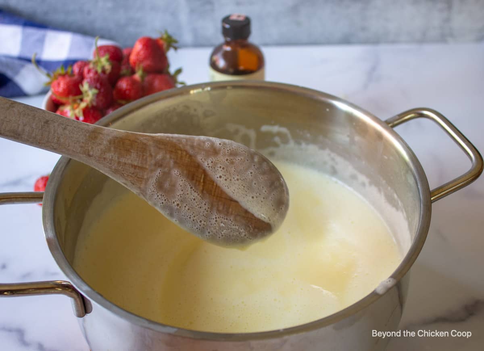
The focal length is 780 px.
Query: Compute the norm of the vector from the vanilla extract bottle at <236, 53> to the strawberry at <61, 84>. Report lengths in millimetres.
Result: 149 mm.
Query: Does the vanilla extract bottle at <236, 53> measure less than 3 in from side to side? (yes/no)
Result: Yes.
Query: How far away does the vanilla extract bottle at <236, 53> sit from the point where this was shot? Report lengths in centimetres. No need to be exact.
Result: 67 cm.
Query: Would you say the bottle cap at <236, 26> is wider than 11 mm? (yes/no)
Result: Yes.
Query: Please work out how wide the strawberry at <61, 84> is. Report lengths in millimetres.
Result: 30 mm.
